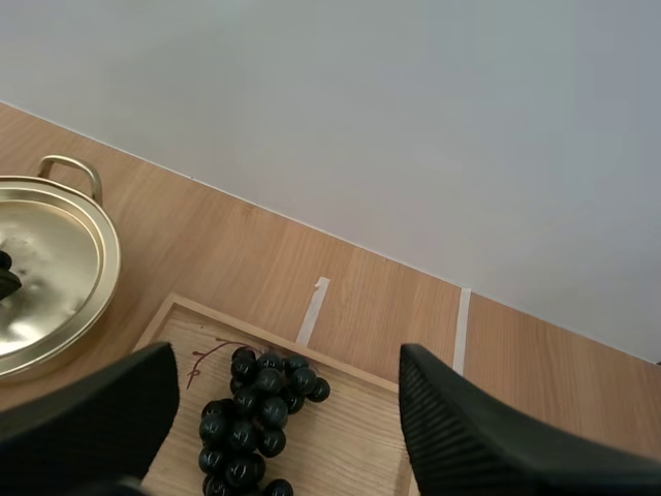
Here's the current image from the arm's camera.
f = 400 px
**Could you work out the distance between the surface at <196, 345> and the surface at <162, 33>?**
0.270 meters

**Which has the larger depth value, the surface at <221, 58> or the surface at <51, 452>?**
the surface at <221, 58>

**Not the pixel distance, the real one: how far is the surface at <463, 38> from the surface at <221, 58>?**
0.194 meters

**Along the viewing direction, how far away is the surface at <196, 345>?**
0.360 meters

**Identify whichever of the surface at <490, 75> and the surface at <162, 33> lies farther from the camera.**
the surface at <162, 33>

